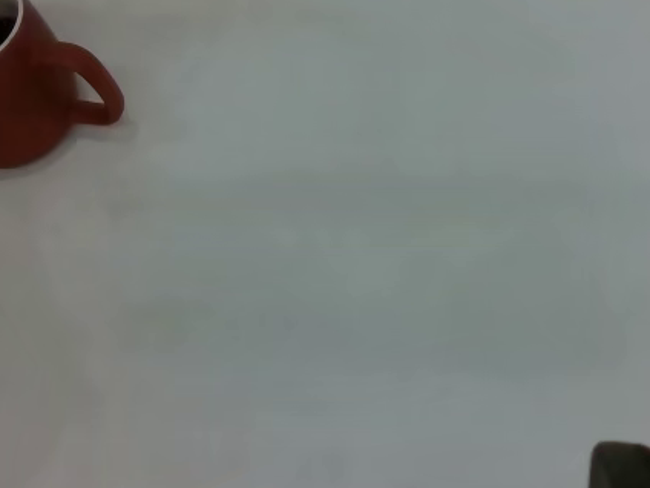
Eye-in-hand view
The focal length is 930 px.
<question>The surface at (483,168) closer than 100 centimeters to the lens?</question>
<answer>Yes.</answer>
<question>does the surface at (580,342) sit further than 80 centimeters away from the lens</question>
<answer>No.</answer>
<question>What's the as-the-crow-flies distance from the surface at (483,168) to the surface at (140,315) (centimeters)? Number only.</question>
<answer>21.8</answer>
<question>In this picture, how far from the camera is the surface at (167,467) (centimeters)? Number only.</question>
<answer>48.0</answer>
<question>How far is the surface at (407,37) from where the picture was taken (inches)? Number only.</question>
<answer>24.0</answer>
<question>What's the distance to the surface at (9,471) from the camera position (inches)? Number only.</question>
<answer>19.1</answer>
